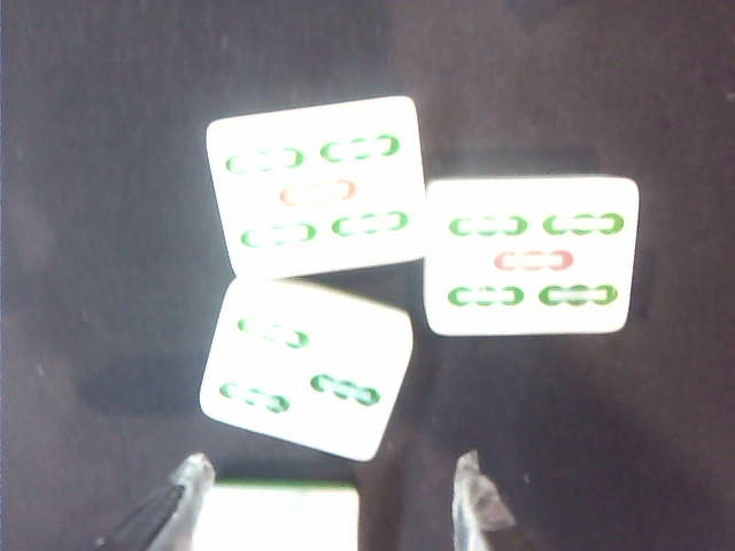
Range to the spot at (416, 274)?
roughly 14.2 cm
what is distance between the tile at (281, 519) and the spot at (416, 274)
roughly 8.0 cm
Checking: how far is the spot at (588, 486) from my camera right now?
roughly 15.8 cm
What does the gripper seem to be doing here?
It seems to be picking up or arranging mahjong tiles on a dark surface.
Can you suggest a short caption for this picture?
Mahjong tiles beneath a gripper
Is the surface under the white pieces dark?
Yes, it's dark.
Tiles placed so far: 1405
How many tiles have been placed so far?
1405 tiles
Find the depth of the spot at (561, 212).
roughly 11.7 cm
